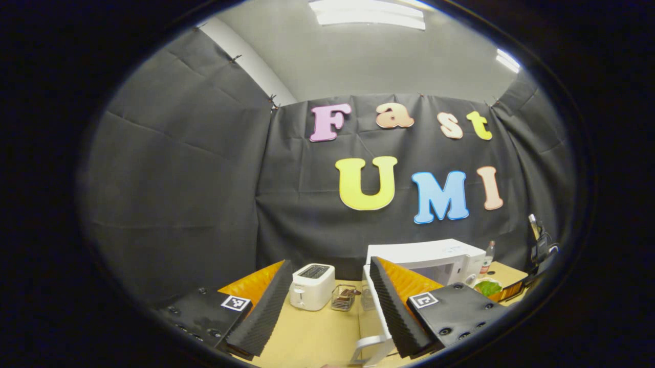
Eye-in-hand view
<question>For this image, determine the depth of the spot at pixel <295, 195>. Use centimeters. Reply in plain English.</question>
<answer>94.9 cm.</answer>
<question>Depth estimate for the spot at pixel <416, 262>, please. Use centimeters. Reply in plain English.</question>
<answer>41.3 cm or so.</answer>
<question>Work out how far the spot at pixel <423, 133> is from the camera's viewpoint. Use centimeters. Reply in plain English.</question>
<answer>89.7 cm, roughly.</answer>
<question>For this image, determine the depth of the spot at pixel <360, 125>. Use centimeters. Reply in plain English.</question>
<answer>It's roughly 102.7 cm from the lens.</answer>
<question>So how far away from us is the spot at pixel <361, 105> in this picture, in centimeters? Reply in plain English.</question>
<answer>108.0 cm, roughly.</answer>
